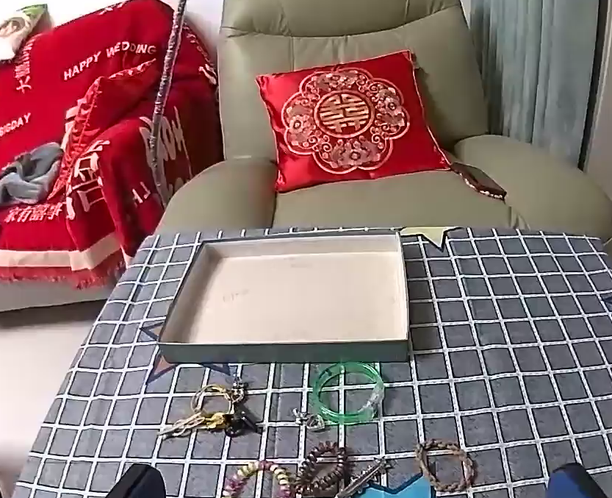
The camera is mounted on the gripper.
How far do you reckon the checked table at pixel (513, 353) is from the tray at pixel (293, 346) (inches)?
9.8 inches
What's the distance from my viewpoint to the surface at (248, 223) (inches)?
36.0 inches
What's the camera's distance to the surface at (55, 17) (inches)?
62.4 inches
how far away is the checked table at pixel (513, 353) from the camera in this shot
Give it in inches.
18.2 inches
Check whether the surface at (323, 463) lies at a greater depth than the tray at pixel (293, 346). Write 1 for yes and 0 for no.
0
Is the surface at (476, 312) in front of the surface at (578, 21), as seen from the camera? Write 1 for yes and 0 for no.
1
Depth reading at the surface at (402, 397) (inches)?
17.2 inches
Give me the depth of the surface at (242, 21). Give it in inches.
48.1 inches
